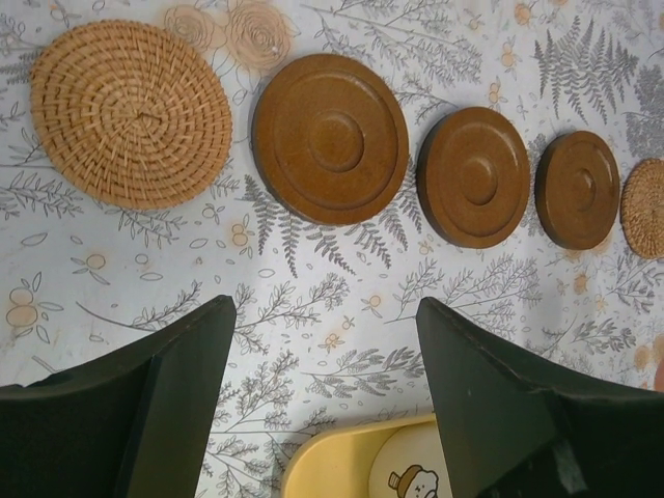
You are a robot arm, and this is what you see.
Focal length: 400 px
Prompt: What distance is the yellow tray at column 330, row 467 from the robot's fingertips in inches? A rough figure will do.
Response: 7

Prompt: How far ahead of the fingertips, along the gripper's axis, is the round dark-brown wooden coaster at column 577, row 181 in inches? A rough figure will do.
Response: 8

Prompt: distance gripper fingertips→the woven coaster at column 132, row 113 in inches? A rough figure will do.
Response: 6

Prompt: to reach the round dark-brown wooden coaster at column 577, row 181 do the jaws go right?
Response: yep

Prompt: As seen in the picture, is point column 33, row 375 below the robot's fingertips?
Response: yep

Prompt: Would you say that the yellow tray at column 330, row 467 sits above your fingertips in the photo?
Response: nope

